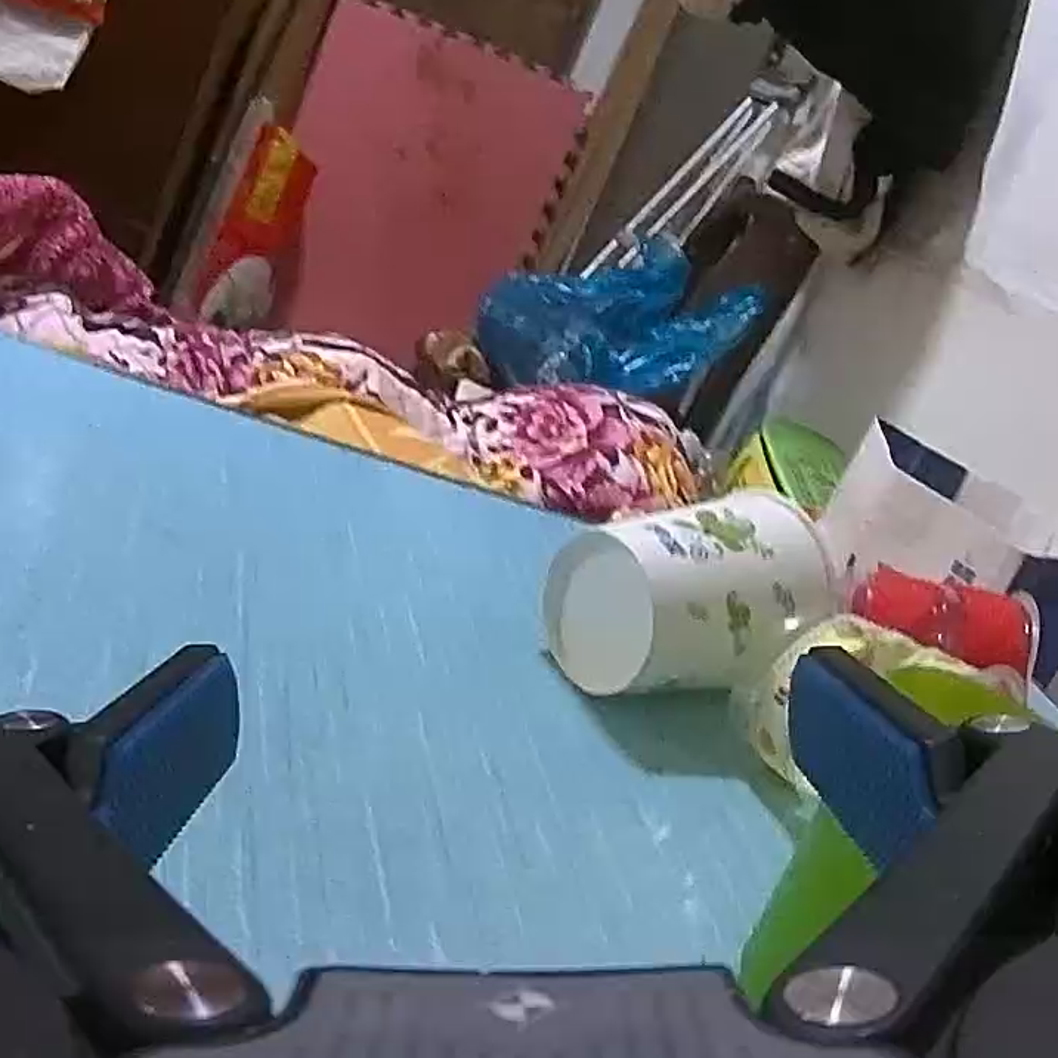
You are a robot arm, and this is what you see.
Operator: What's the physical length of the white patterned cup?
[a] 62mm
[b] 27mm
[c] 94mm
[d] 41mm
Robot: [c]
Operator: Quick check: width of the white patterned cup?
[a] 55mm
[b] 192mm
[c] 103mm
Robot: [a]
